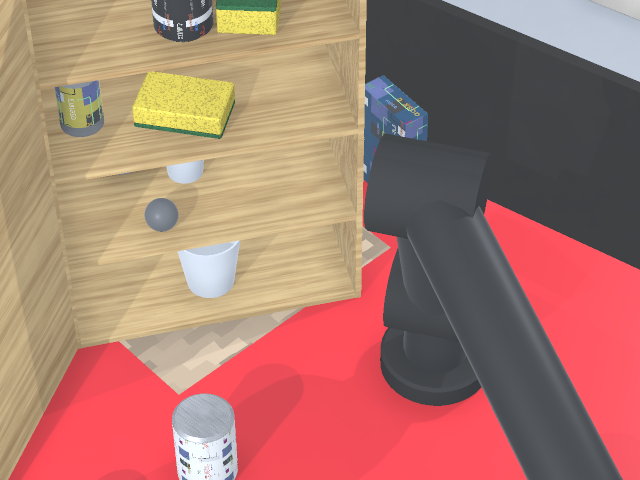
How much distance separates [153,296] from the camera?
2306 millimetres

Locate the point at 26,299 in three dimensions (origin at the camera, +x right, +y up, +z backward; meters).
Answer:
(-0.347, -0.070, -2.036)

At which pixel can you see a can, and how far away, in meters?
(205, 438), 2.013 meters

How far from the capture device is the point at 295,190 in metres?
2.232

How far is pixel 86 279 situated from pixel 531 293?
601 millimetres

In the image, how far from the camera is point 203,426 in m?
2.025

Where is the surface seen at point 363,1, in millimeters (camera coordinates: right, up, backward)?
(49, 271, -1953)

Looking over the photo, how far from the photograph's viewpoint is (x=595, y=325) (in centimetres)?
227.7

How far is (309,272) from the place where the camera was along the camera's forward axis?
233.5cm

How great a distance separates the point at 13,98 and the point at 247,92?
1.192 feet

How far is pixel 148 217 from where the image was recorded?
2158 millimetres

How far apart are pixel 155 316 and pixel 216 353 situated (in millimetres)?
101

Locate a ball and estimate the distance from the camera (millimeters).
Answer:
(161, 214), 2151 millimeters

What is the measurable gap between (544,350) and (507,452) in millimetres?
443

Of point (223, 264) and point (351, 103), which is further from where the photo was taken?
point (223, 264)

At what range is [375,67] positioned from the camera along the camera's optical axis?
106.39 inches

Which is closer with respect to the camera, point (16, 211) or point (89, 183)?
point (16, 211)

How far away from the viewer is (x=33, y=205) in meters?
1.994

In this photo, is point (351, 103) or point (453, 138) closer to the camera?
point (351, 103)
